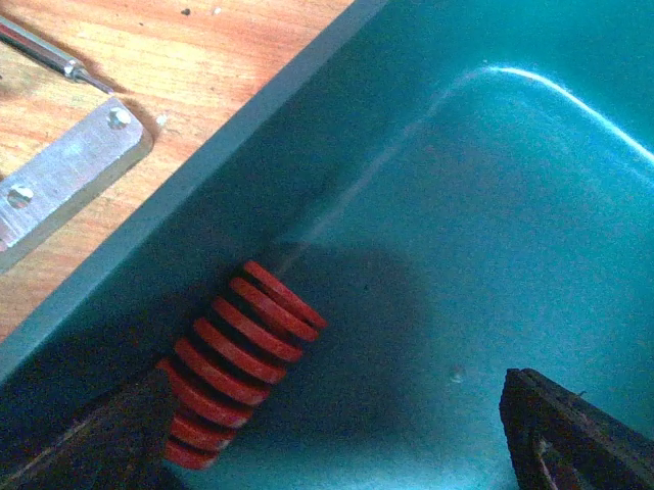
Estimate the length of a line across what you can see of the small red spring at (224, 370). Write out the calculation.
True span ≈ 2.7 cm
Edges: (183, 337), (261, 400)
Apparent span = sqrt((261 - 183)^2 + (400 - 337)^2) = 100 px
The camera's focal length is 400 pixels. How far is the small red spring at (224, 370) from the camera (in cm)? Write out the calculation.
Distance = focal length * true span / apparent span = 400 * 2.7 / 100 = 10.8 cm
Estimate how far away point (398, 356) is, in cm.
12.9
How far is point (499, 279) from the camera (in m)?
0.136
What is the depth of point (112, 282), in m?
0.068
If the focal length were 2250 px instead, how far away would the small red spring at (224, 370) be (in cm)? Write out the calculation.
Distance = focal length * true span / apparent span = 2250 * 2.7 / 100 = 60.8 cm
